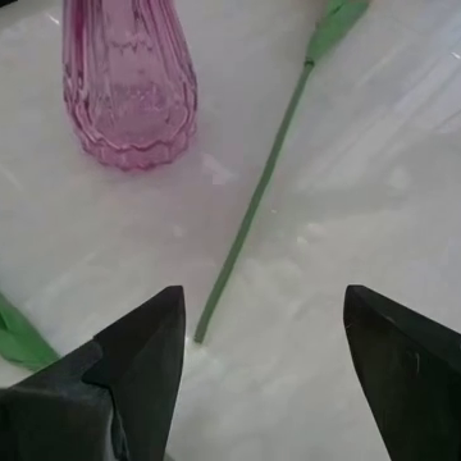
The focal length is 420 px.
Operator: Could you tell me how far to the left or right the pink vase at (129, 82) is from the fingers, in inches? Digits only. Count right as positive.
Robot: -2.1
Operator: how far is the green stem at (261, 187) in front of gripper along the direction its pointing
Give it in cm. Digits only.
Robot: 12.7
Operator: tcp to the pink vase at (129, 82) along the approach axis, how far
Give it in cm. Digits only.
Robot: 10.2
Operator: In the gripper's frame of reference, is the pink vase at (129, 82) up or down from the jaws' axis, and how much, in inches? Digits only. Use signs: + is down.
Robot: -2.2
